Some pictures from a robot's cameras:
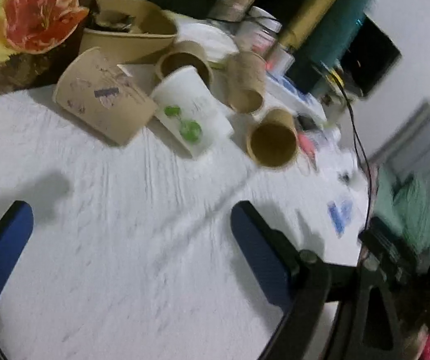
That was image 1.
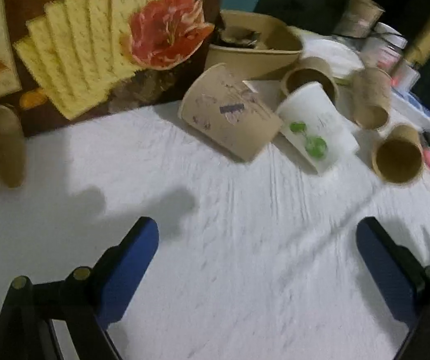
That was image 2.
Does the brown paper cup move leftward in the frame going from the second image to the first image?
yes

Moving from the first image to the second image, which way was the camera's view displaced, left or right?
left

